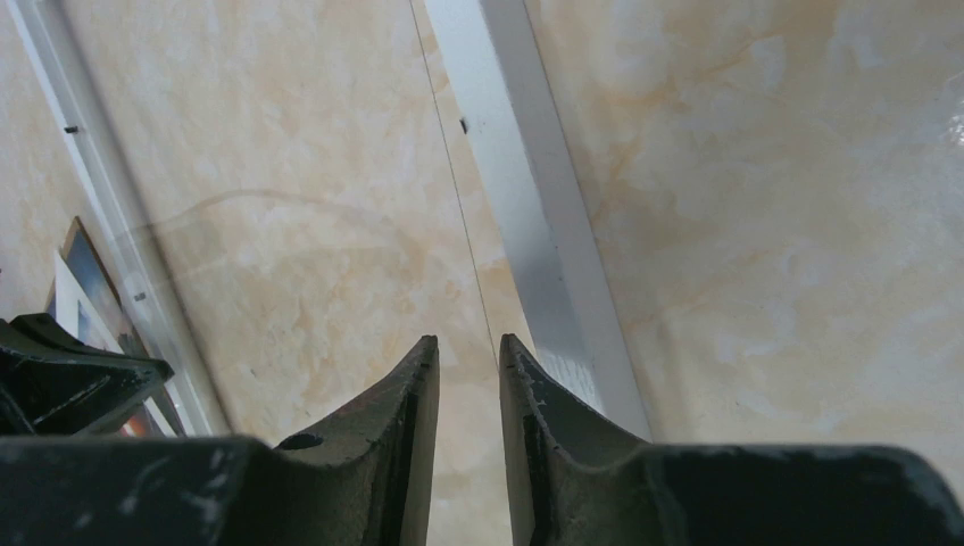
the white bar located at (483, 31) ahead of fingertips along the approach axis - 67 millimetres
